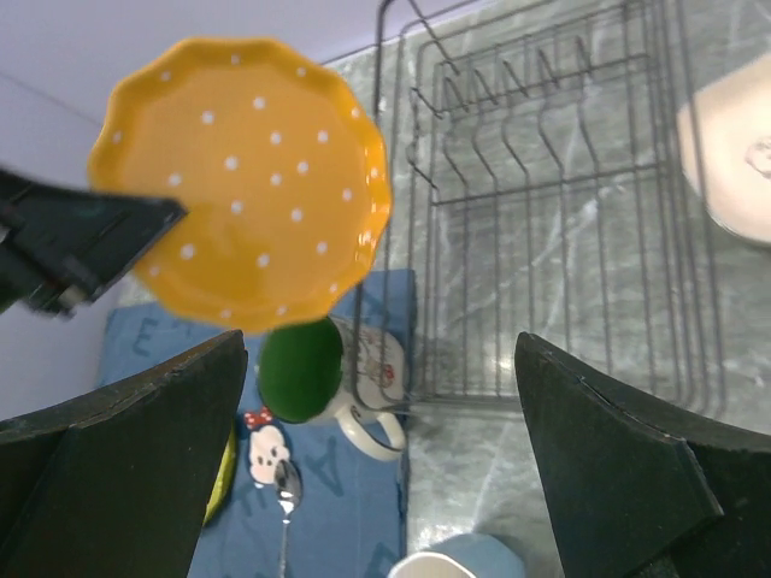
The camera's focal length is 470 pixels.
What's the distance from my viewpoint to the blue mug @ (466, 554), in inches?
12.6 in

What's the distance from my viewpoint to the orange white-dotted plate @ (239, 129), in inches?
12.6 in

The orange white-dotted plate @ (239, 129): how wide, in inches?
6.5 in

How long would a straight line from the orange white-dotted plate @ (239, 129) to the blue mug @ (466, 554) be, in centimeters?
32.9 cm

